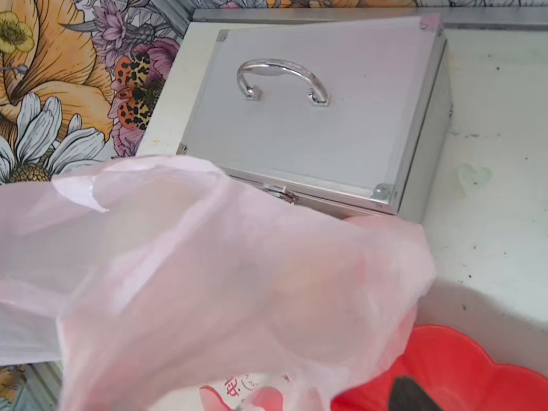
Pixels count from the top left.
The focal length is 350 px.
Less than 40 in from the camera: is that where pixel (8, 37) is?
Yes
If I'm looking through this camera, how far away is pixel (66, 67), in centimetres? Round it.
Somewhere near 59 cm.
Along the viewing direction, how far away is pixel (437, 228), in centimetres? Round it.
Roughly 40 cm from the viewpoint.
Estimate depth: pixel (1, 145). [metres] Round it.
Approximately 0.55 m.
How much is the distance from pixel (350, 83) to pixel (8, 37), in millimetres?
Just about 538 mm.
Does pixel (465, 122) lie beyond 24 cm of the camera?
Yes
